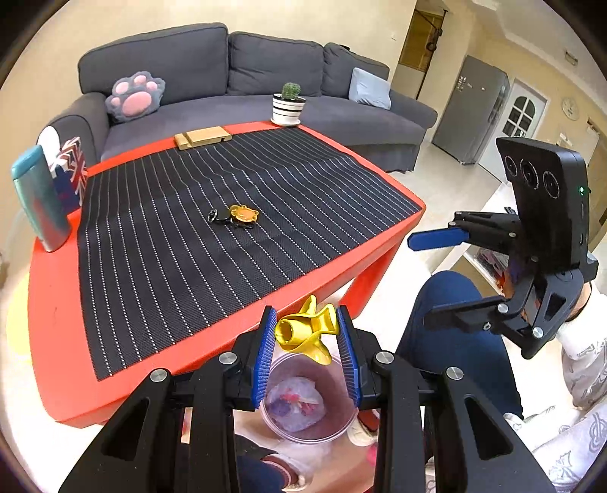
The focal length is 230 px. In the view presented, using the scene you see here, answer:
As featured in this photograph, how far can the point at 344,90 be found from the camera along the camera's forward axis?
1312 mm

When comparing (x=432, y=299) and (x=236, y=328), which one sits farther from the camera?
(x=432, y=299)

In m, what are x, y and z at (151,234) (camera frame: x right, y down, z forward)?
(-0.202, -0.029, 0.258)

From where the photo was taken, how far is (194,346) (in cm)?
18.6

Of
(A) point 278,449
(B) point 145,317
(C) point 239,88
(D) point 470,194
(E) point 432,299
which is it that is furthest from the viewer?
(D) point 470,194

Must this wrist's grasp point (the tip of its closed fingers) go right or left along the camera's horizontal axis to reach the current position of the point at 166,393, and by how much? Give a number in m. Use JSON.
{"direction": "left", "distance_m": 0.045}

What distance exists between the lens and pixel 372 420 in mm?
451

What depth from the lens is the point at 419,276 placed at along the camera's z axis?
3.204 ft

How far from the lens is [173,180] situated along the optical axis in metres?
0.343

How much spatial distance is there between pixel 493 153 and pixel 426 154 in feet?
6.376

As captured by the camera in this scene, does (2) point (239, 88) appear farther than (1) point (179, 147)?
Yes

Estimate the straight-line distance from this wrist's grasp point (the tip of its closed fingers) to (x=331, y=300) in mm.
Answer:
688

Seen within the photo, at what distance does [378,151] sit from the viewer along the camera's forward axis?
131.6 cm

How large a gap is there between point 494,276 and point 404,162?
118.4 centimetres

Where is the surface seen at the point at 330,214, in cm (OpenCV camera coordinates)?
(3.8, -6.4, 35.2)

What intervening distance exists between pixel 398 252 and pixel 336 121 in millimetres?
688

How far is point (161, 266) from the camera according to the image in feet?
0.762

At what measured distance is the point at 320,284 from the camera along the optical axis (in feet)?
0.860

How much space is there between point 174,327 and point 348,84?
1726 millimetres

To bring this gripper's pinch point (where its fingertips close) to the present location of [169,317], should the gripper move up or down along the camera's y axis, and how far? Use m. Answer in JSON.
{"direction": "down", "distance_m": 0.025}

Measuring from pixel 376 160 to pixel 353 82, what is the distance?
60.9 centimetres

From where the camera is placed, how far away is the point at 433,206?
145.2cm

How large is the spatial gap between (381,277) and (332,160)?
0.339 m

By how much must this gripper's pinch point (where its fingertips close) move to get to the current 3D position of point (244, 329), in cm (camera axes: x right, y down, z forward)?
(-5.8, 3.5, 7.9)

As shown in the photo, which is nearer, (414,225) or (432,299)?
(432,299)

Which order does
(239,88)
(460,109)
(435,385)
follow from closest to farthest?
(435,385)
(239,88)
(460,109)

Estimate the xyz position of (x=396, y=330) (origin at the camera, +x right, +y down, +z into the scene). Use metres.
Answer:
(0.326, 0.266, 0.770)
